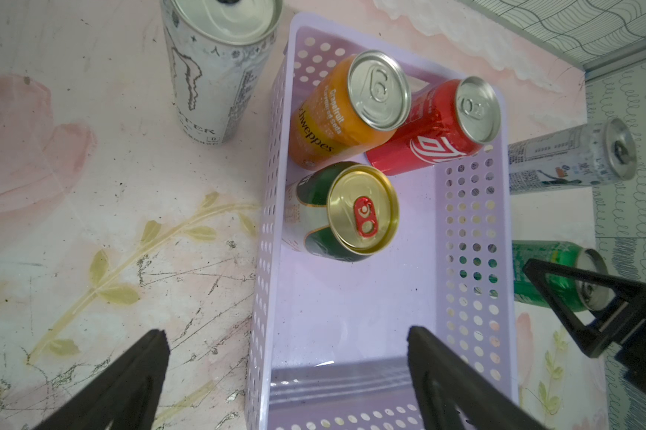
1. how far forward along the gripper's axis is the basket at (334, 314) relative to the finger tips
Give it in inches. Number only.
5.0
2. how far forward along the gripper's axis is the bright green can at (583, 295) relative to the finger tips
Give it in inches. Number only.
4.3
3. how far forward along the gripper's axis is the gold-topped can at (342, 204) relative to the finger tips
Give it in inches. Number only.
3.1
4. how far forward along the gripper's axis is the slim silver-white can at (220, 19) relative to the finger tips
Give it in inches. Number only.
2.8
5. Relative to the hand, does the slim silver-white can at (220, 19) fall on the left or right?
left
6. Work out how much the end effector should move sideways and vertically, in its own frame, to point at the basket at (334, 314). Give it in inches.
2.0 to the right, 5.4 down
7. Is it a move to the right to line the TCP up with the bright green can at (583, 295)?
Yes
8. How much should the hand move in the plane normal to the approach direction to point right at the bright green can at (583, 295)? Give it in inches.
11.0 to the right, 3.7 down
